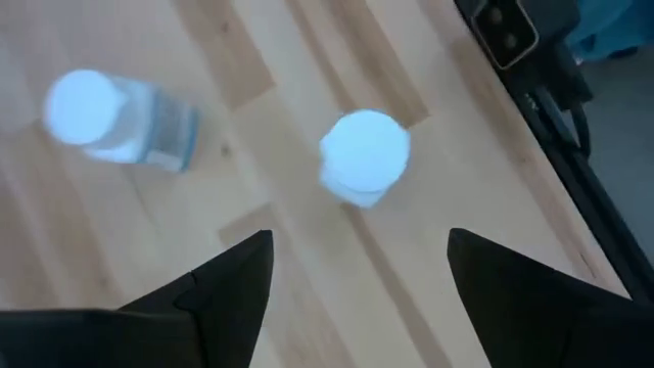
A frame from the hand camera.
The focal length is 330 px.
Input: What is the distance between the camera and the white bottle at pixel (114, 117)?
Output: 7 inches
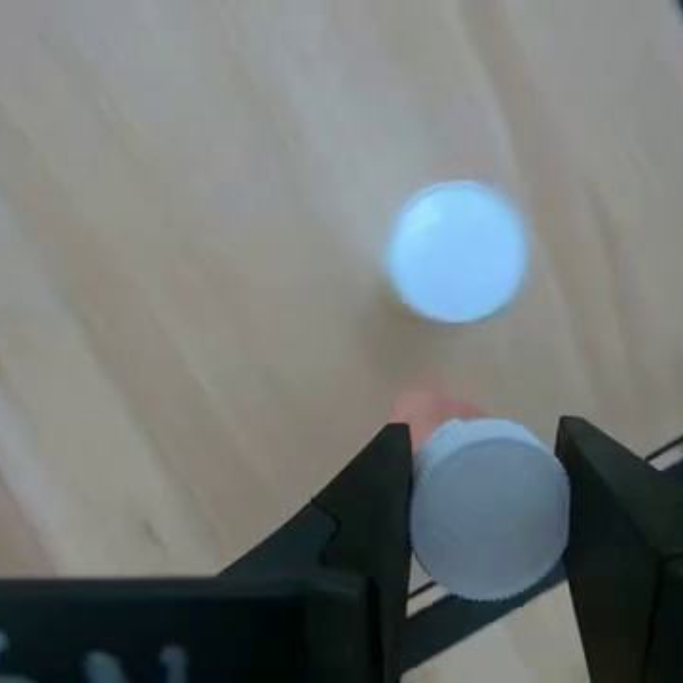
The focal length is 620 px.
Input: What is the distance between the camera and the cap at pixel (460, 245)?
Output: 4 inches
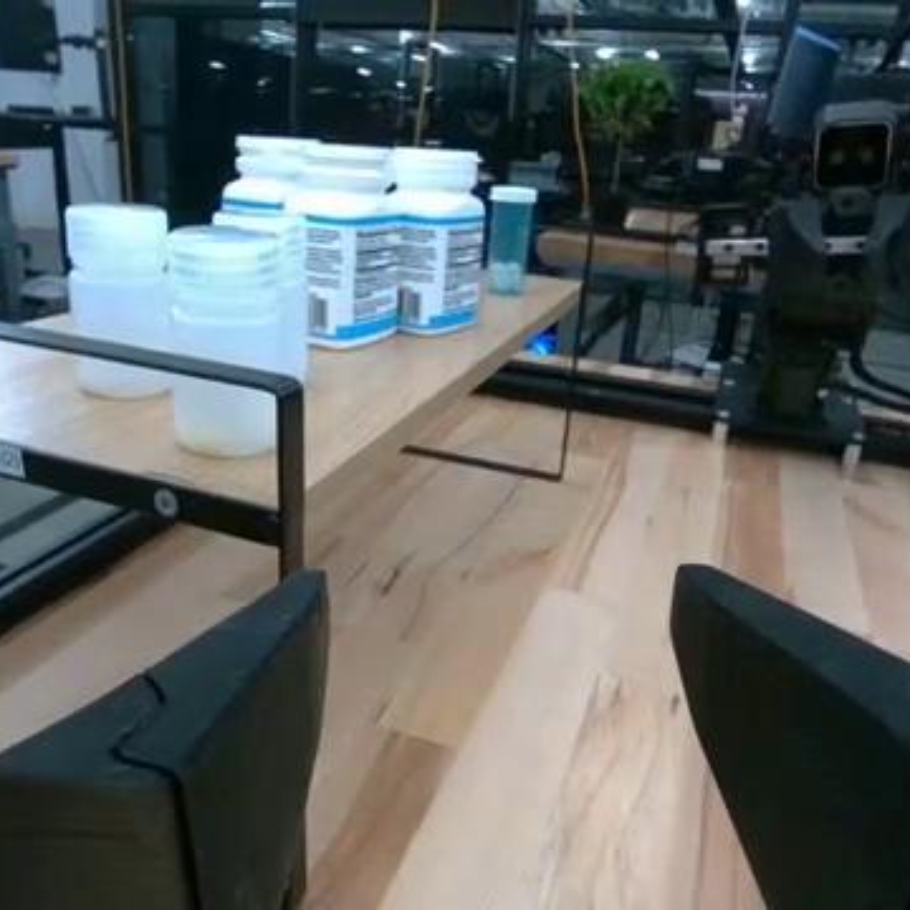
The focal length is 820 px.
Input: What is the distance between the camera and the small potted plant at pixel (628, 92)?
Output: 93 inches
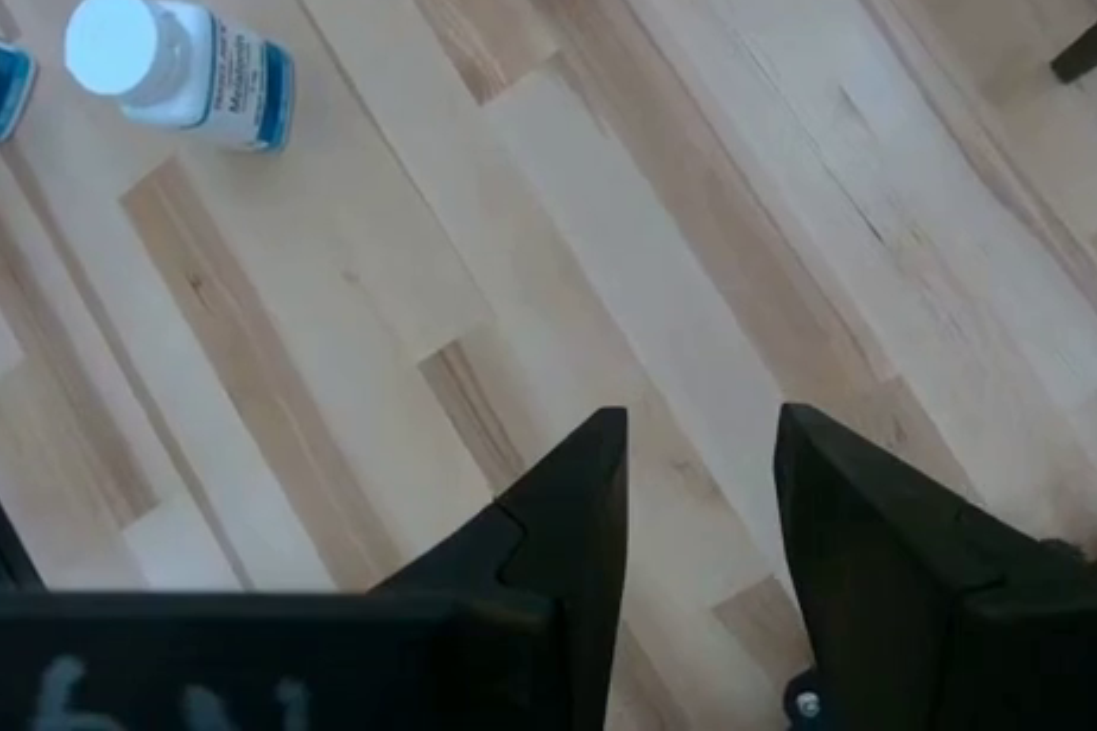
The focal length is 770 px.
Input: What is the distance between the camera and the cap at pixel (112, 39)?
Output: 11 inches
